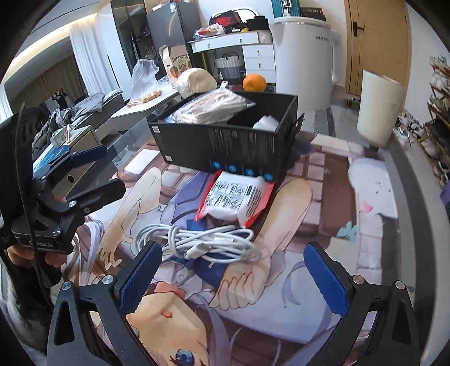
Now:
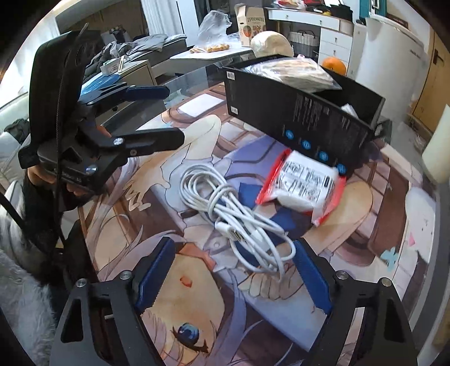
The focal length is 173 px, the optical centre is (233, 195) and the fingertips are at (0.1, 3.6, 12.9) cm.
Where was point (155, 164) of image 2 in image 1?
[116, 225]
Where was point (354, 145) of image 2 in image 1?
[268, 153]
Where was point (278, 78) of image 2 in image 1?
[194, 119]
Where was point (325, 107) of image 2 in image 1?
[233, 131]
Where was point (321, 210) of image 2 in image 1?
[244, 215]
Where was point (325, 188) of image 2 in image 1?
[248, 195]
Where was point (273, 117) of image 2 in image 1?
[200, 155]
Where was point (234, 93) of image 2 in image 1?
[163, 143]
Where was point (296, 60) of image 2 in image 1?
[210, 94]
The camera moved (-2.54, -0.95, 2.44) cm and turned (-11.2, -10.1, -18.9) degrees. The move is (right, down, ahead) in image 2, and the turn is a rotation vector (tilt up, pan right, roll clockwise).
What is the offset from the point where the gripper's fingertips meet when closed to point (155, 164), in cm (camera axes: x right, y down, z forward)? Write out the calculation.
Match in image 1: (116, 225)
Lens distortion: too large to triangulate
Estimated depth ≈ 18.8 cm
Right of the camera ≈ -9.3 cm
Down from the camera ≈ -3.6 cm
Offset = (right, down, depth) − fingertips = (-9.3, -3.6, 18.8) − (0.1, 3.6, 12.9) = (-9.4, -7.2, 5.9) cm
Between the fingers? no
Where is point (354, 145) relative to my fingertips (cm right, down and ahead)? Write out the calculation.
Match in image 1: (268, 153)
Lens distortion: too large to triangulate
Estimated depth ≈ 11.3 cm
Right of the camera ≈ 10.0 cm
Down from the camera ≈ -4.1 cm
Offset = (right, down, depth) − fingertips = (10.0, -4.1, 11.3) − (0.1, 3.6, 12.9) = (9.9, -7.7, -1.6) cm
Between the fingers? no
